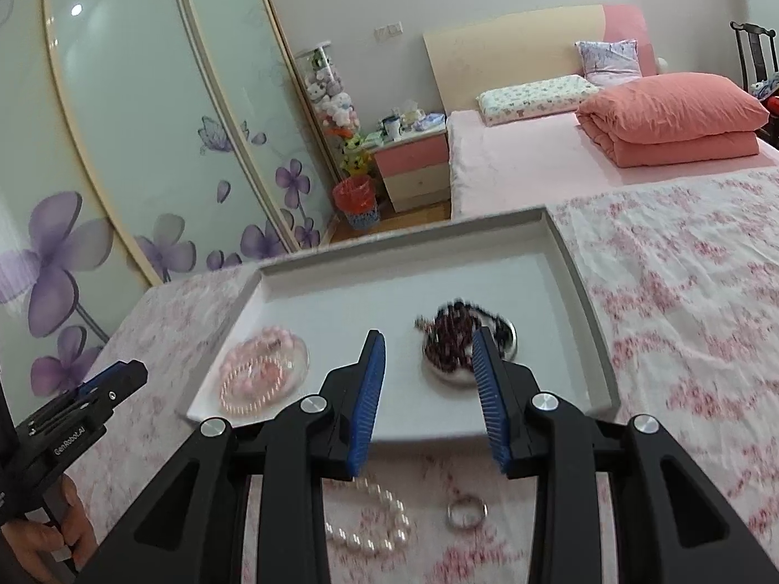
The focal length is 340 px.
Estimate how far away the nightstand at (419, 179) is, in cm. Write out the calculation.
Real span ≈ 46.8 cm
Edge pixels: (407, 133), (427, 205)
Span in pixels = sqrt((427 - 407)^2 + (205 - 133)^2) = 75 px
Distance = focal length * real span / span in pixels = 340 * 46.8 / 75 = 212.2 cm
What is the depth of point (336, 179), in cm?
242.9
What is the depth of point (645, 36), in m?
1.588
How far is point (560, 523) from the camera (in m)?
0.042
